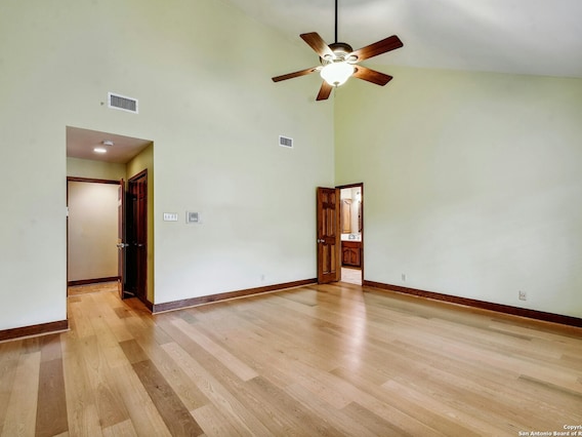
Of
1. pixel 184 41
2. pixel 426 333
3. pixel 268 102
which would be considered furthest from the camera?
pixel 268 102

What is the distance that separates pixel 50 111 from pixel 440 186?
5.89 meters

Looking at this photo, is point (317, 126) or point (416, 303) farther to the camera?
point (317, 126)

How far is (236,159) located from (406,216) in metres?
3.37

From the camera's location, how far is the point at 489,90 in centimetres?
471

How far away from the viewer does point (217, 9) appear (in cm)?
509

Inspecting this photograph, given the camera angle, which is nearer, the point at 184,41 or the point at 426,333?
the point at 426,333

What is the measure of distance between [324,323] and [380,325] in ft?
2.43

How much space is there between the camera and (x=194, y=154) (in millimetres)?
4829

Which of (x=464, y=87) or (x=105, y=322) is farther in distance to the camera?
(x=464, y=87)

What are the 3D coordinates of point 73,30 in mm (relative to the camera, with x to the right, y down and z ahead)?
(-2815, -2427, 3754)

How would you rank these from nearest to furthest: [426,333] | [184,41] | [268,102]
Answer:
[426,333] < [184,41] < [268,102]

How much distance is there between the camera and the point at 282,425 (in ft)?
6.69

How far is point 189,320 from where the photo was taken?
4.15 meters

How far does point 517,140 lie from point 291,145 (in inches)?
147

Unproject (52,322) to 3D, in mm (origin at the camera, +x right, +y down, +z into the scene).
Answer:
(-2982, 1300, 3630)

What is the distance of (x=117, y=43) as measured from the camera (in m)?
4.09

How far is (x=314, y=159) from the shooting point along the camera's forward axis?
6654 mm

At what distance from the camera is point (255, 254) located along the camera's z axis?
5.66m

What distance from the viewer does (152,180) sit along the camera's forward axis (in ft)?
14.9

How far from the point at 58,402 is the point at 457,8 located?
5360mm

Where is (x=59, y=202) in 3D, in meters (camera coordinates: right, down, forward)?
(-2.94, -0.20, 3.69)

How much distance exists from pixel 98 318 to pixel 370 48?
4.84 metres
